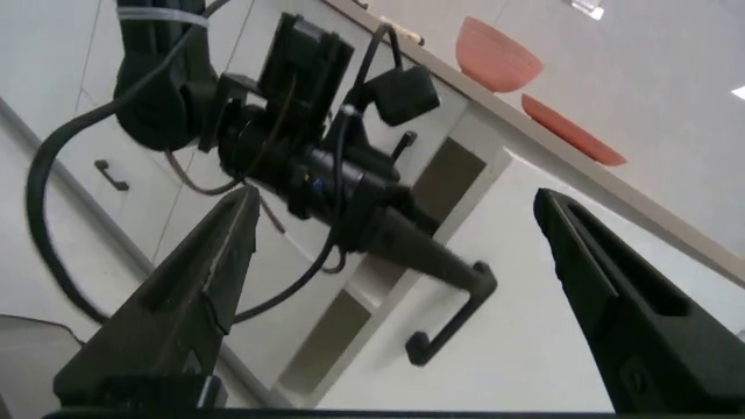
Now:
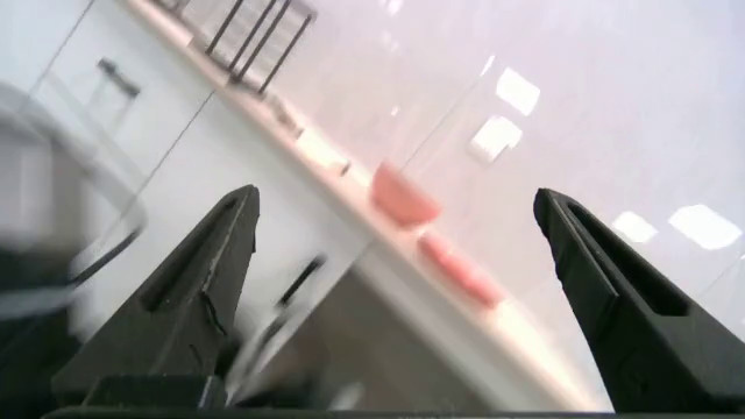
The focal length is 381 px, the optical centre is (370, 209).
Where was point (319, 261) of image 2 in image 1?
[409, 138]
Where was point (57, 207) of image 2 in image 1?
hidden
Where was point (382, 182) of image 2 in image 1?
[467, 44]
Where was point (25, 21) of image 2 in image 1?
out of view
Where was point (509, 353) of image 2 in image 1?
[645, 208]
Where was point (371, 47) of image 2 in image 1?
out of view
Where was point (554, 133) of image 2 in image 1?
out of view
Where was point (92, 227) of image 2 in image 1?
hidden
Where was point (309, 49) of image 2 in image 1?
out of view
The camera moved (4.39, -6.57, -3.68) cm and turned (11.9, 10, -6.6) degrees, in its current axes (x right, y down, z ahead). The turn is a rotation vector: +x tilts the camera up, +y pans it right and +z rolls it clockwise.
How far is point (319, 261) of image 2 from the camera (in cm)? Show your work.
Match in image 1: (409, 138)
Lens distortion: small
With the camera's turn undone = (409, 138) rotated by (-11.9, -10, 6.6) degrees = (345, 219)
Parallax in y = 219 - 261 = -42 px
Pixels from centre = 219 - 209 = 10 px
Depth = (focal length × move down - pixels from centre × move ahead) / parallax = (381 × (-6.57) - 10 × (-3.68)) / (-42) = (-2503.17 - (-36.8)) / (-42) = -2466.37 / (-42) = 58.7 cm
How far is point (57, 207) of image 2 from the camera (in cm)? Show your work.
Match in image 1: hidden, so can't triangulate
Estimated depth ≈ 77.1 cm
